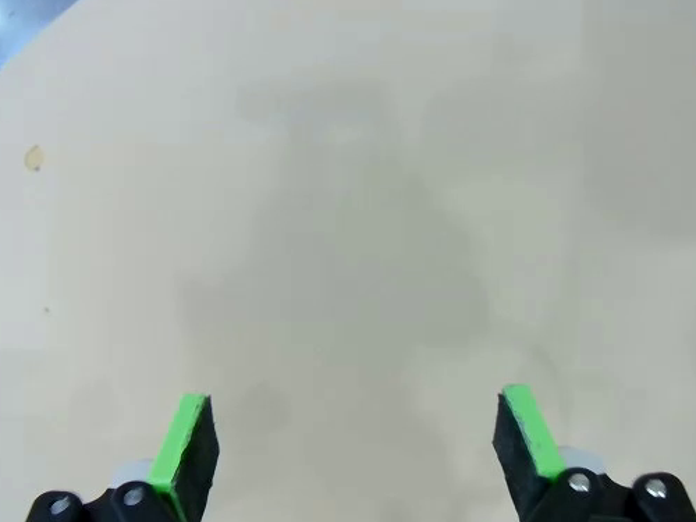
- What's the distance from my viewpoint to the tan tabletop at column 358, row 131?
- Estimated at 26.5 cm.
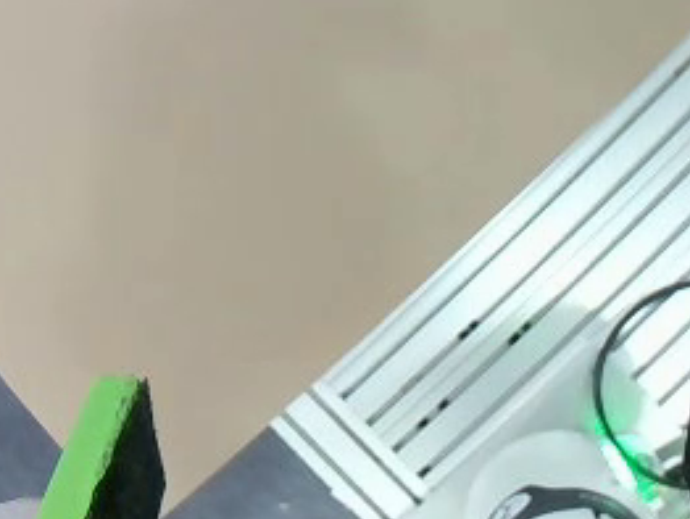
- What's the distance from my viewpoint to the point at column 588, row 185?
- Estimated at 72.6 cm.
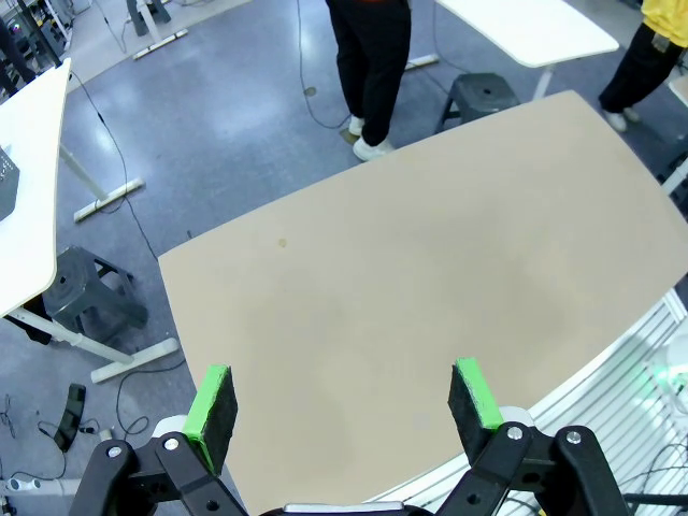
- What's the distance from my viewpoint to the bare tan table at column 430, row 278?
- Estimated at 71.6 cm.
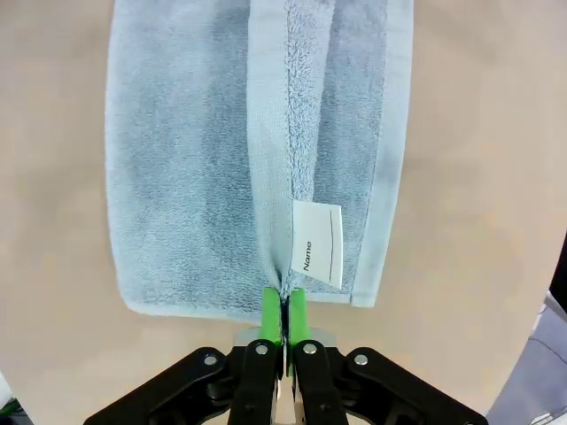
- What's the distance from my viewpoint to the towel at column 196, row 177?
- Estimated at 18.0 cm.
